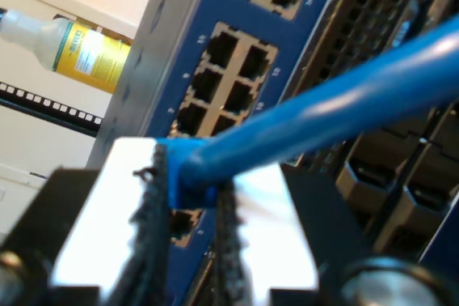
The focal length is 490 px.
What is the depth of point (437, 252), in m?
0.21
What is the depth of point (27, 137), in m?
2.97
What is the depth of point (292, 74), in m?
0.19
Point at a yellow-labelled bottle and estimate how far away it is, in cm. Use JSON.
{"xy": [68, 48], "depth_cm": 63.9}
